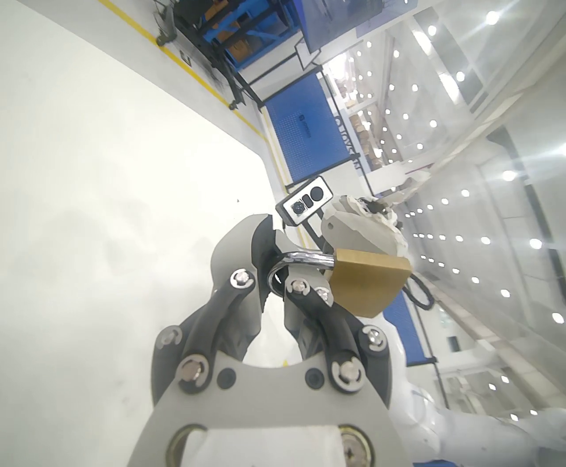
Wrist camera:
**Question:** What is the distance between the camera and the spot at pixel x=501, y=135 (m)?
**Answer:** 3.041

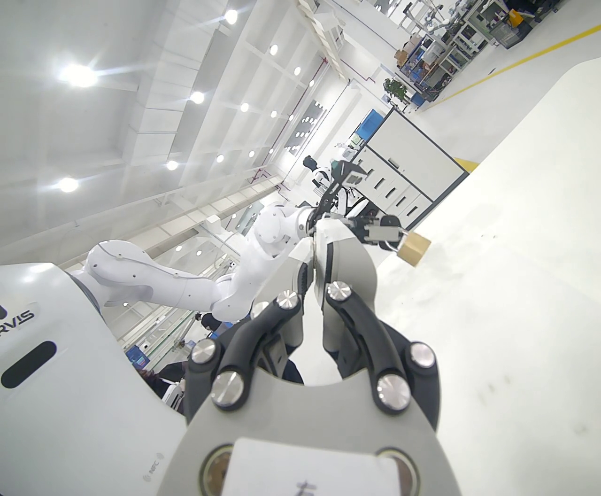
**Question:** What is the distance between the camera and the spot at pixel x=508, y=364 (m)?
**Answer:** 0.202

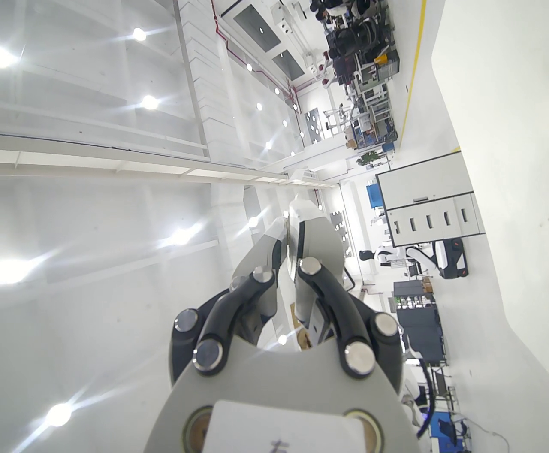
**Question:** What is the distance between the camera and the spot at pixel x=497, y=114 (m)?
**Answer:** 0.270

